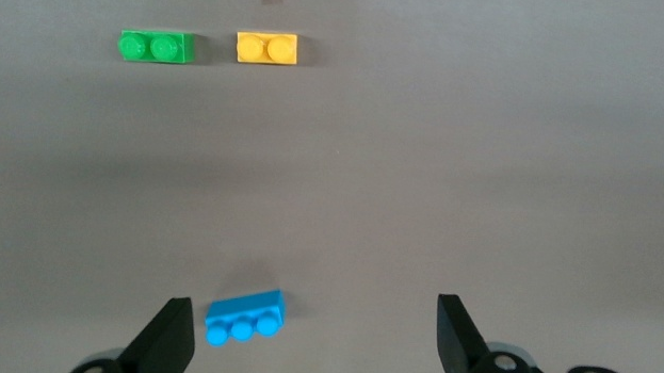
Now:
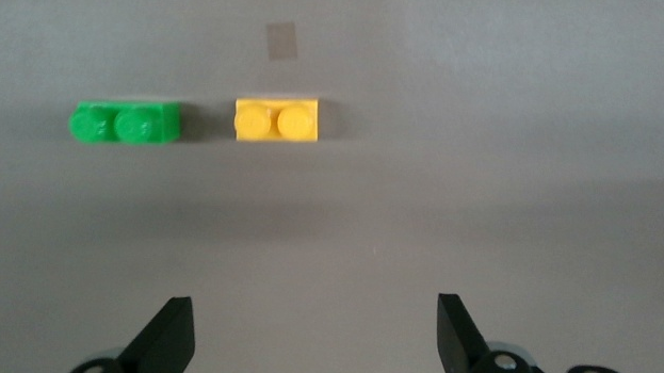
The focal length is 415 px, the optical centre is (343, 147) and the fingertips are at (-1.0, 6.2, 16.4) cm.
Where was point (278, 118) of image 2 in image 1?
[268, 45]
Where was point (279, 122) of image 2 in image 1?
[269, 48]
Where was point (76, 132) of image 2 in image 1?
[123, 50]
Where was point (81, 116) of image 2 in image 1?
[127, 39]
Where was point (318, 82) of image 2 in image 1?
[297, 22]
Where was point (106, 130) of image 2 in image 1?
[144, 50]
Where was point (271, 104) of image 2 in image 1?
[263, 36]
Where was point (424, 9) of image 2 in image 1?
out of view
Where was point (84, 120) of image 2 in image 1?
[129, 42]
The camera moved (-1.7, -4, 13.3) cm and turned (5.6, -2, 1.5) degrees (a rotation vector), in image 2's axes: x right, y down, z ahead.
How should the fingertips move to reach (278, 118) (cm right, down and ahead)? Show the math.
Match in image 1: (268, 45)
Lens distortion: small
With the camera's turn undone = (268, 45) rotated by (-5.6, 2, -1.5) degrees = (282, 89)
Parallax in y = 89 - 118 = -29 px
Pixels from centre = 89 - 147 = -58 px
Depth = (focal length · move down - pixels from centre · move ahead) / parallax = (415 · (-4) - (-58) · 13.3) / (-29) = (-1660 - (-771.4)) / (-29) = -888.6 / (-29) = 30.6 cm
Right of the camera = (x - centre x) · depth / focal length = (278 - 343) · 30.6 / 415 = -4.8 cm
Down from the camera = (y - centre y) · depth / focal length = (118 - 147) · 30.6 / 415 = -2.1 cm
Offset = (right, down, depth) - fingertips = (-4.8, -2.1, 30.6) - (-1.0, 6.2, 16.4) = (-3.8, -8.3, 14.2) cm
Would closing now pinch that exact spot? no
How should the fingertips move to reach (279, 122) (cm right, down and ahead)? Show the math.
Match in image 1: (269, 48)
Lens distortion: small
With the camera's turn undone = (269, 48) rotated by (-5.6, 2, -1.5) degrees = (283, 92)
Parallax in y = 92 - 122 = -30 px
Pixels from centre = 92 - 147 = -55 px
Depth = (focal length · move down - pixels from centre · move ahead) / parallax = (415 · (-4) - (-55) · 13.3) / (-30) = (-1660 - (-731.5)) / (-30) = -928.5 / (-30) = 30.9 cm
Right of the camera = (x - centre x) · depth / focal length = (279 - 343) · 30.9 / 415 = -4.8 cm
Down from the camera = (y - centre y) · depth / focal length = (122 - 147) · 30.9 / 415 = -1.9 cm
Offset = (right, down, depth) - fingertips = (-4.8, -1.9, 30.9) - (-1.0, 6.2, 16.4) = (-3.8, -8.1, 14.5) cm
Would closing now pinch that exact spot? no
